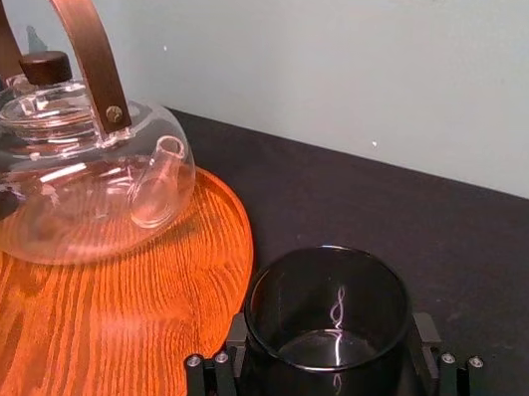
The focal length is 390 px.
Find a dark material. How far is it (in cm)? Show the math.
Location: (47, 68)
Opposite edges: (42, 52), (49, 85)
Size in the image = sqrt((49 - 42)^2 + (85 - 52)^2) = 34 px
True size ≈ 2.1 cm
Distance from the camera = focal length * true size / size in the image = 390 * 2.1 / 34 = 24.1 cm
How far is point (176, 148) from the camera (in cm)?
22.0
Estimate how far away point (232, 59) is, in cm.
43.0
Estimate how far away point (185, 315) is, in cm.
22.4
